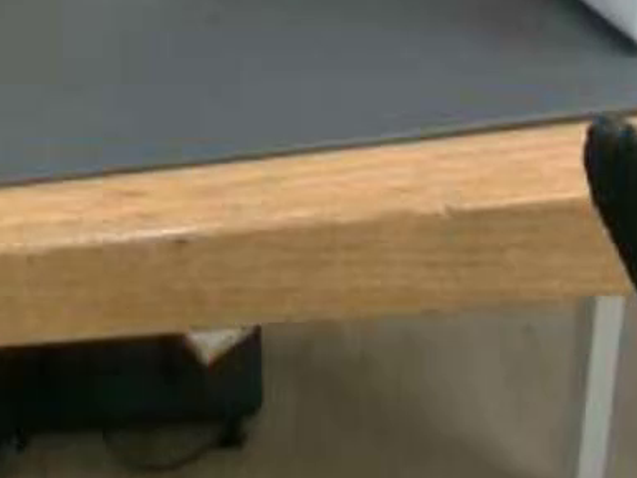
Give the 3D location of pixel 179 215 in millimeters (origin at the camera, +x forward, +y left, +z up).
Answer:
(194, 34, 4)

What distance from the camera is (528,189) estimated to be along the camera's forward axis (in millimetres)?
193

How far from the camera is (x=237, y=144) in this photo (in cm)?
21.4

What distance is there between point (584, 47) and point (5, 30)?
0.647 feet

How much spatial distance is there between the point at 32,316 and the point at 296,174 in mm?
72

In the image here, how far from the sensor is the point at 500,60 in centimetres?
23.5

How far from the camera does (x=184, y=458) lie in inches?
45.35

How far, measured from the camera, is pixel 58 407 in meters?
1.141

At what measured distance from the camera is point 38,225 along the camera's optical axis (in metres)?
0.196

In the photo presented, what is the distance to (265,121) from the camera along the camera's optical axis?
0.725 feet

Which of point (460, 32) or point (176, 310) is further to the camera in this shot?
point (460, 32)

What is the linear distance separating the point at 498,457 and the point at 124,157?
3.325 ft

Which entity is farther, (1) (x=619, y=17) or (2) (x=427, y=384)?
(2) (x=427, y=384)

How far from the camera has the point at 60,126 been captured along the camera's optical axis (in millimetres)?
229

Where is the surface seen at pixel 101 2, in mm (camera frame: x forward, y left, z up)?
(294, 83, 67)

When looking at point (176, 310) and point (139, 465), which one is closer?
point (176, 310)

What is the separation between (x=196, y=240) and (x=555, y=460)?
104.4 centimetres

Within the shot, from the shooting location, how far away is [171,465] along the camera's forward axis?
1143 millimetres

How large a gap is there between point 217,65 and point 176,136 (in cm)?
3.6

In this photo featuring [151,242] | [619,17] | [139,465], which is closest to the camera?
[151,242]

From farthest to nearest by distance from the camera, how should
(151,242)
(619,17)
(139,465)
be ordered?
(139,465)
(619,17)
(151,242)

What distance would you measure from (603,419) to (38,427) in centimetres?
74.3

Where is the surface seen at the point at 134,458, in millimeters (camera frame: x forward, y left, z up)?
(1152, 263, -235)
